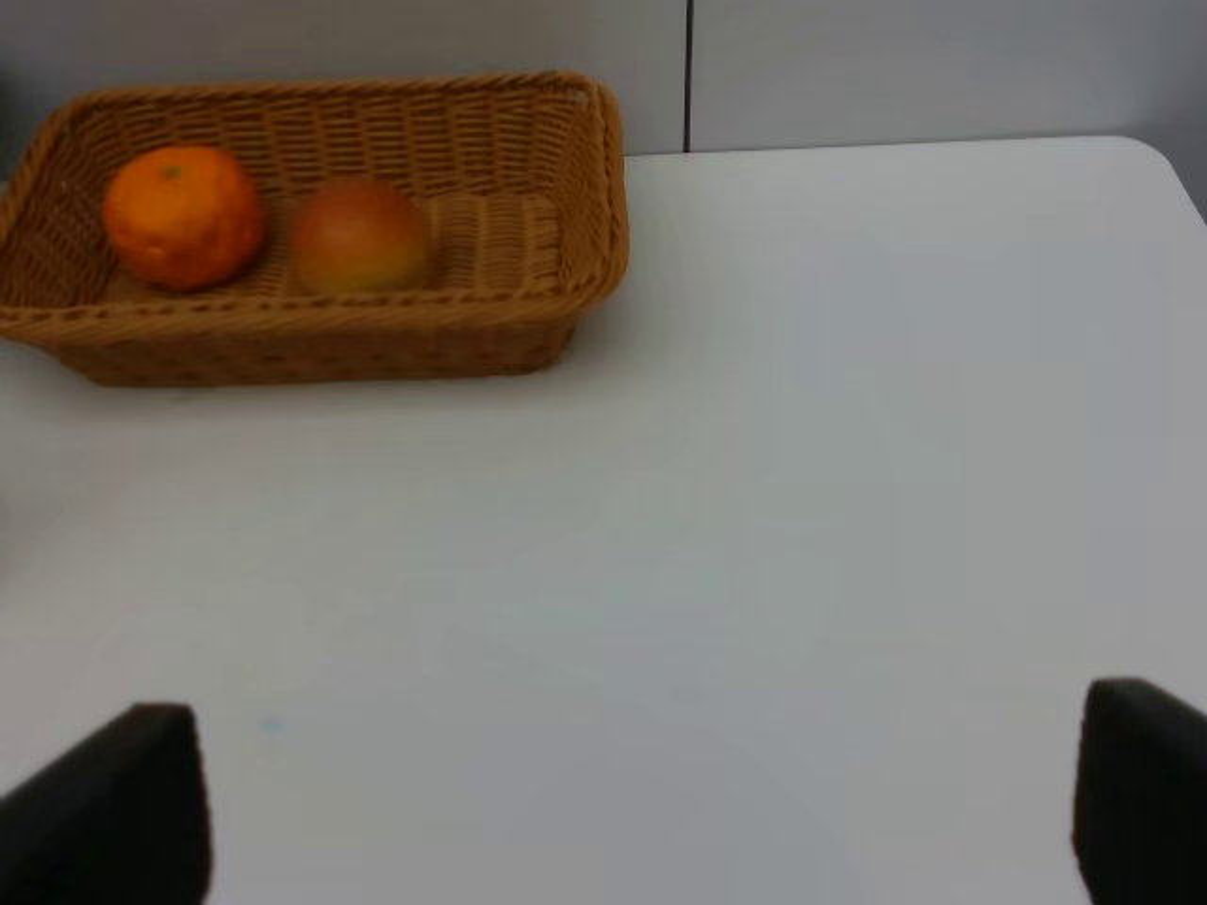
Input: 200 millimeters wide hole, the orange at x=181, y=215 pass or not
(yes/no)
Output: Yes.
